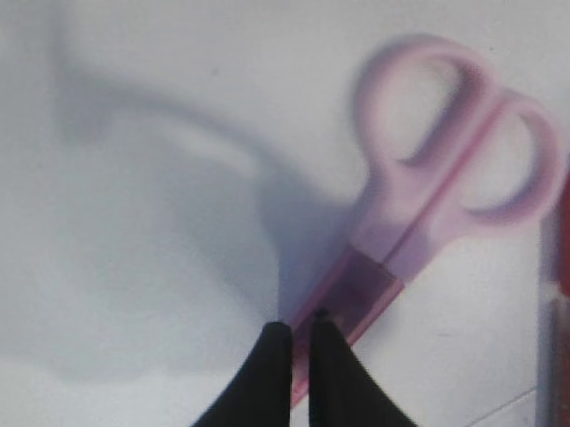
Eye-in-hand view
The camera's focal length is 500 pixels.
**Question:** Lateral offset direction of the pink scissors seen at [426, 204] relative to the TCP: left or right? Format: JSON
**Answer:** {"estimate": "right"}

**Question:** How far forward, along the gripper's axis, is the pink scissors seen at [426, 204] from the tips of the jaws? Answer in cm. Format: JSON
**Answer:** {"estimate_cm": 2.2}

